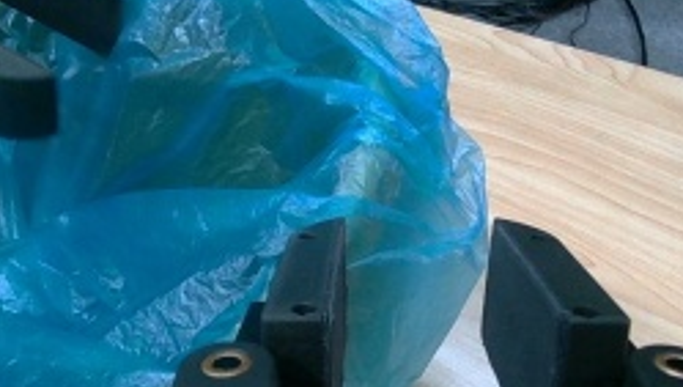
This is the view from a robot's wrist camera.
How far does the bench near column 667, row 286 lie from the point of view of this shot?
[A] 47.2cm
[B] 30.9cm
[B] 30.9cm
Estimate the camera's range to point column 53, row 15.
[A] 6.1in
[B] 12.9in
[A] 6.1in
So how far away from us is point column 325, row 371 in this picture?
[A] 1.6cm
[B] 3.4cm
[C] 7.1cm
[C] 7.1cm
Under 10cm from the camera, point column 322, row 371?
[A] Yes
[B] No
[A] Yes
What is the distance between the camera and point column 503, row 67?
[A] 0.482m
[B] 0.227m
[A] 0.482m
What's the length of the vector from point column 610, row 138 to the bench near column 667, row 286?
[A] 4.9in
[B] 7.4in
[A] 4.9in
